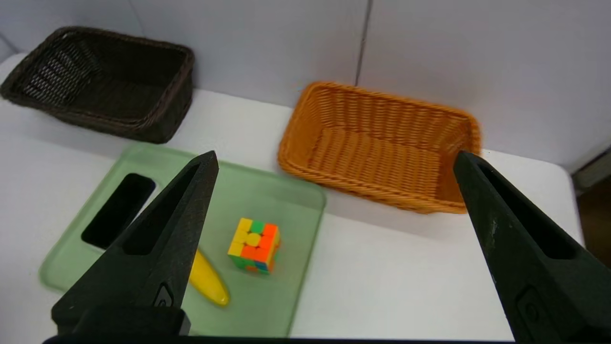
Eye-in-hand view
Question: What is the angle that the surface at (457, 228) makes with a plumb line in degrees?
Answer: roughly 90°

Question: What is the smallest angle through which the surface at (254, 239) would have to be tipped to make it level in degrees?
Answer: roughly 2°

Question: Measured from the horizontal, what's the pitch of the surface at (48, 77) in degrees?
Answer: roughly 79°

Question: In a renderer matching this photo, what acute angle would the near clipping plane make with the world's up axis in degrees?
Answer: roughly 56°

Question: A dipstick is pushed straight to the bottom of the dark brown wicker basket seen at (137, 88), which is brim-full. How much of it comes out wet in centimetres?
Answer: roughly 10.4 cm

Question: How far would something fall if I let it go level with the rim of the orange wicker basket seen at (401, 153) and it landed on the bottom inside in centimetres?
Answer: roughly 8.0 cm

